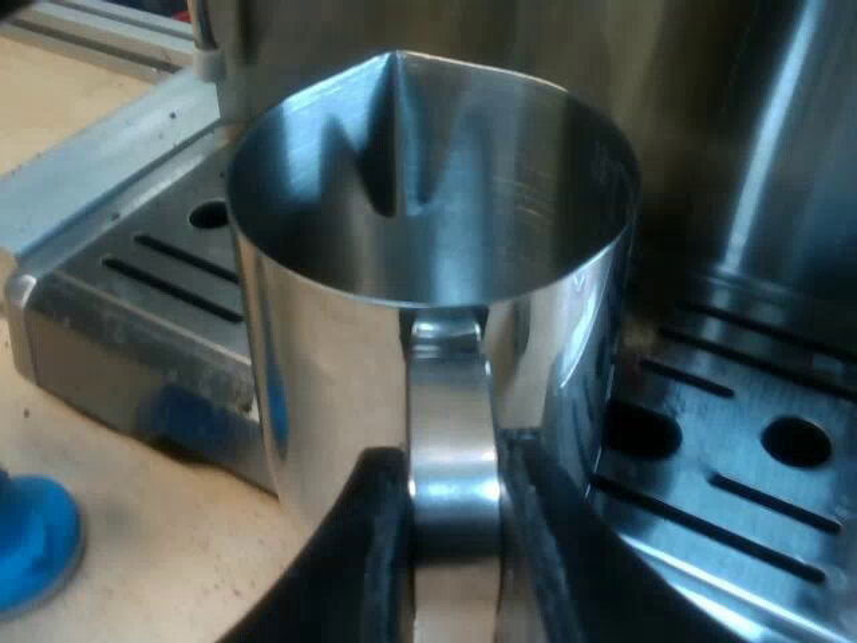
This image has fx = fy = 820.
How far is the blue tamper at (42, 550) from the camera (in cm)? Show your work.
Real size ≈ 4.4 cm
Edge pixels: (42, 476), (42, 599)
Size in the image = 599 − 476 = 123 px
Depth = focal length × real size / size in the image = 820 × 4.4 / 123 = 29.3 cm
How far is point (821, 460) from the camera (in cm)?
23.0
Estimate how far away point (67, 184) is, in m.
0.357
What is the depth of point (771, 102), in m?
0.245
